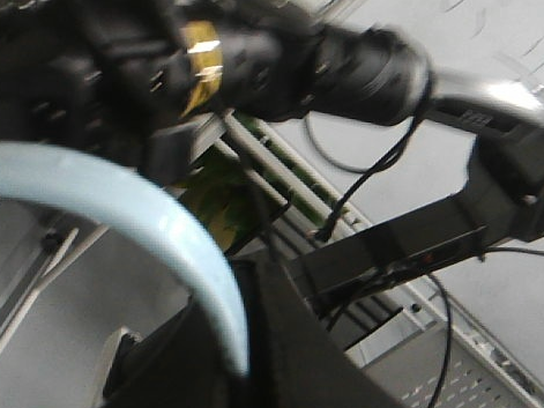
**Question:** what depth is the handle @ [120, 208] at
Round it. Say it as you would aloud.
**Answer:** Eight centimetres.

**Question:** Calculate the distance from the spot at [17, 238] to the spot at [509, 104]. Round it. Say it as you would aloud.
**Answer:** One hundred forty-four centimetres.

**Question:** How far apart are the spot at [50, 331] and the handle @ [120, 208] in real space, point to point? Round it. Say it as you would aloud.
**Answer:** One hundred fifty-two centimetres.

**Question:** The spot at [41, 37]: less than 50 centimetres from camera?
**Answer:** Yes.

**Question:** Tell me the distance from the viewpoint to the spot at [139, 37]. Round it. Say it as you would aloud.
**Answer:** Twenty-four centimetres.

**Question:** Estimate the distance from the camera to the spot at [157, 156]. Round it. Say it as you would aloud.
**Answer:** Twenty-six centimetres.

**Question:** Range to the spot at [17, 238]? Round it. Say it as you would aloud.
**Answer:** One hundred fifty-six centimetres.

